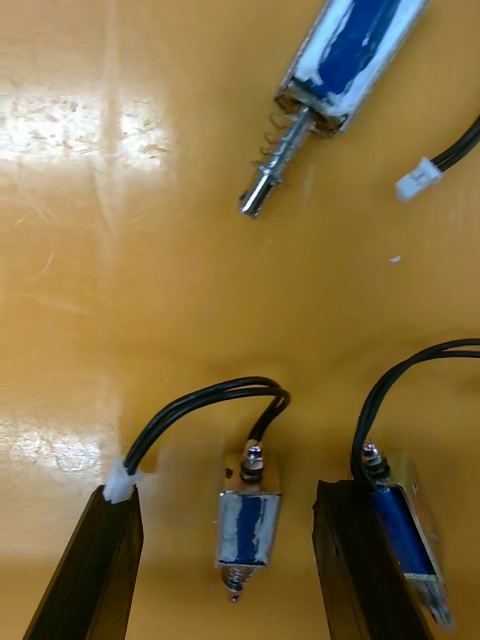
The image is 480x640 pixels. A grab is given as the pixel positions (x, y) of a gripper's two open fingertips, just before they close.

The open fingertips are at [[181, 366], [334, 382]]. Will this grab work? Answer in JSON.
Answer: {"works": false, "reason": "slips"}

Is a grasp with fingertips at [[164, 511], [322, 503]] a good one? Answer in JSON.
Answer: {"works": true}

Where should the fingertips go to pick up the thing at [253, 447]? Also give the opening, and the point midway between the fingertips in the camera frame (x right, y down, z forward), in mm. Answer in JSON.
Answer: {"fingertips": [[175, 496], [312, 501]], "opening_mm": 39, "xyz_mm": [4, 54, 111]}

